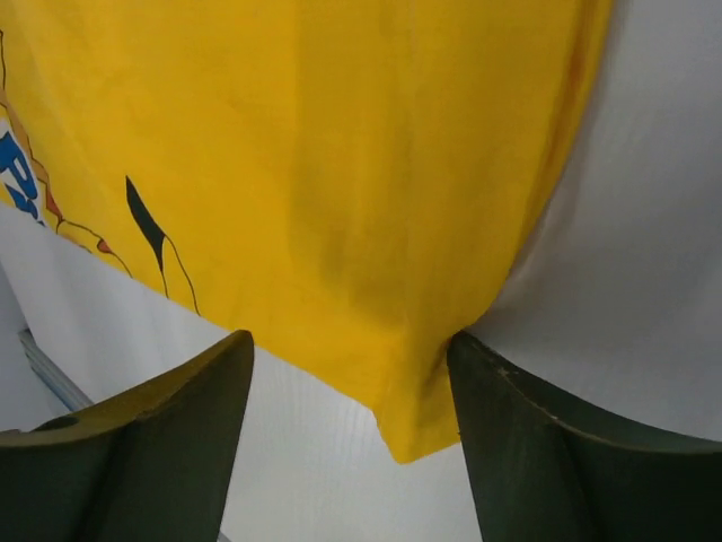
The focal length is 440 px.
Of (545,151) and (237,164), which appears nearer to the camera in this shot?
(545,151)

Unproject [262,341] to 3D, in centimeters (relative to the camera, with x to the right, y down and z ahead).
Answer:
(-5.0, 3.4, 22.4)

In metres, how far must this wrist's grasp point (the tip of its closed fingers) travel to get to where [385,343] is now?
0.020

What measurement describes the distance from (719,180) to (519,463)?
0.070 metres

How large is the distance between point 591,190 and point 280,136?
0.102m

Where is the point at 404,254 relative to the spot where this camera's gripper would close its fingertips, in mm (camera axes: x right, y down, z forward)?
(18, -27, -8)

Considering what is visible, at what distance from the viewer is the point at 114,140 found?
232 mm

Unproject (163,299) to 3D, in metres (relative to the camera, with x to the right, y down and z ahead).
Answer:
(-0.128, 0.016, 0.284)

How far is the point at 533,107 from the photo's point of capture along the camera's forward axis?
0.324 feet

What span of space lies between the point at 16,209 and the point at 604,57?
485 millimetres

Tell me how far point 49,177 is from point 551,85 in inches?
13.68

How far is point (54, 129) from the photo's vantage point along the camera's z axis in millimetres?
274

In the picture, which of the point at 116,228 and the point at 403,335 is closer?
the point at 403,335

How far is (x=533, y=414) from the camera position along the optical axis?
0.080 metres

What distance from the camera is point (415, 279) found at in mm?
134

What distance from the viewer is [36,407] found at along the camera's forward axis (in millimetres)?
744

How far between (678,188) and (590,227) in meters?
0.020

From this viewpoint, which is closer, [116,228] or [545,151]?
[545,151]

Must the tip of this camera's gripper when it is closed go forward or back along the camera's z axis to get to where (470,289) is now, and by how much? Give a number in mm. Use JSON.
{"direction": "back", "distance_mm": 20}

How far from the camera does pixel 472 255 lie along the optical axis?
0.404ft

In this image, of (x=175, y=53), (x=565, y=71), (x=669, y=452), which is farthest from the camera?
(x=175, y=53)

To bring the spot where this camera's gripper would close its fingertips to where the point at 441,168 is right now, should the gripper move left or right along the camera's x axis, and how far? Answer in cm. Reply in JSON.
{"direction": "right", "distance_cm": 2.5}

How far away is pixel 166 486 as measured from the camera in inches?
3.14

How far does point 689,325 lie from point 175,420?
116mm

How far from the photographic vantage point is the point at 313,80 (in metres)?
0.136

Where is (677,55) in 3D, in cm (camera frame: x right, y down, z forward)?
(6.1, -4.2, 8.4)

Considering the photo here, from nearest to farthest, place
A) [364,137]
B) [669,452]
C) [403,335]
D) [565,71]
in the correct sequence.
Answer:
[669,452], [565,71], [364,137], [403,335]
